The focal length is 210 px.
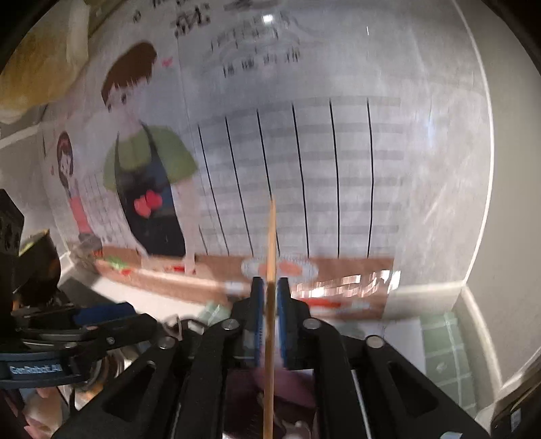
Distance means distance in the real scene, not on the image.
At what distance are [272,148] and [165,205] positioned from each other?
0.661ft

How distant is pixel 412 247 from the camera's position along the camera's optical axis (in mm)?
229

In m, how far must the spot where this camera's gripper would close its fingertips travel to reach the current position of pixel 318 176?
0.148

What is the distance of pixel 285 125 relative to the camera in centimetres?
21.0

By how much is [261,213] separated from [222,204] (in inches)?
2.22

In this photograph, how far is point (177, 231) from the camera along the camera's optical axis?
32.8 centimetres

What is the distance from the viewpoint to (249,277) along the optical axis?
1.067ft

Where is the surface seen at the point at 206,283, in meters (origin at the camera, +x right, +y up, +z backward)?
(-0.115, -0.098, -0.359)

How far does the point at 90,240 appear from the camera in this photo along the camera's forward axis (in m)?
0.473

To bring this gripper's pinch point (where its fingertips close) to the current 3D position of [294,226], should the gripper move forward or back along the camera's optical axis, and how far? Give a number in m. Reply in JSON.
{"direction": "forward", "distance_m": 0.135}

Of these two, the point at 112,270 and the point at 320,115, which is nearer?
the point at 320,115

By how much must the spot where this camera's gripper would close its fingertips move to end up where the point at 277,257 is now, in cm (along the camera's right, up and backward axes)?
(1.0, -0.4, -16.5)

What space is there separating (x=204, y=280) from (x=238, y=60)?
35.2 cm

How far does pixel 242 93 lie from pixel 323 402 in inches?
10.49

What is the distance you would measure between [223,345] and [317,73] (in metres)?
0.244

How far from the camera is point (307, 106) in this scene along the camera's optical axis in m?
0.193

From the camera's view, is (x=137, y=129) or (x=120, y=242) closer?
(x=137, y=129)

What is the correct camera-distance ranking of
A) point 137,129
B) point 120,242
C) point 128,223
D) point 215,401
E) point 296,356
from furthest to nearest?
point 120,242, point 128,223, point 137,129, point 296,356, point 215,401

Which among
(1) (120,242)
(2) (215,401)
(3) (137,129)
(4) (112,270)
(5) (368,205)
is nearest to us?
(2) (215,401)

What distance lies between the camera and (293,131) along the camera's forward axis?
21.1cm

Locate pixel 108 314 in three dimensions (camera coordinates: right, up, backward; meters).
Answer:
(-0.133, -0.071, -0.122)

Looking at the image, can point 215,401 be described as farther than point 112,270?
No

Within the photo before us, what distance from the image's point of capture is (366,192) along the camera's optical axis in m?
0.219

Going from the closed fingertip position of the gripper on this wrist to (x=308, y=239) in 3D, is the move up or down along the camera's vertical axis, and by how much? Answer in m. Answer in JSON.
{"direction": "up", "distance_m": 0.024}

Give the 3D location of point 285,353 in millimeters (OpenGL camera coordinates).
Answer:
(6, -48, -70)

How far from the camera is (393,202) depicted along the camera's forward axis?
0.214 m

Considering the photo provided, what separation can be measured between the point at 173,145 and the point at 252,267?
218mm
